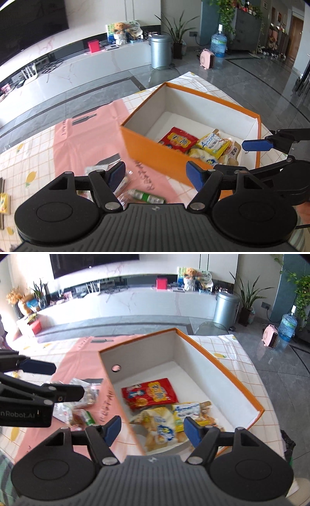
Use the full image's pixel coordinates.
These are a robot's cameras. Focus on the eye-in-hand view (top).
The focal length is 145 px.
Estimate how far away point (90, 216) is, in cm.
4.9
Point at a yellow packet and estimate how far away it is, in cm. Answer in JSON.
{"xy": [213, 144], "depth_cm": 34.9}
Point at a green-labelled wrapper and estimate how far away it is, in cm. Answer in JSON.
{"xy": [147, 197], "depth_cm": 27.9}
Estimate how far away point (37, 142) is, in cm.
40.6
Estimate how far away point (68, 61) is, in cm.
130.5
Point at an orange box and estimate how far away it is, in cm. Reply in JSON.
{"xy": [155, 152], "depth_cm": 28.8}
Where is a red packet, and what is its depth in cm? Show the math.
Position in the image: (179, 141)
Edge pixels: (166, 134), (192, 146)
Span in pixels = √((192 - 166)² + (146 - 134)²) = 29 px
Physical span ≈ 7.8 cm
Distance = focal length × physical span / span in pixels = 145 × 7.8 / 29 = 39.0 cm
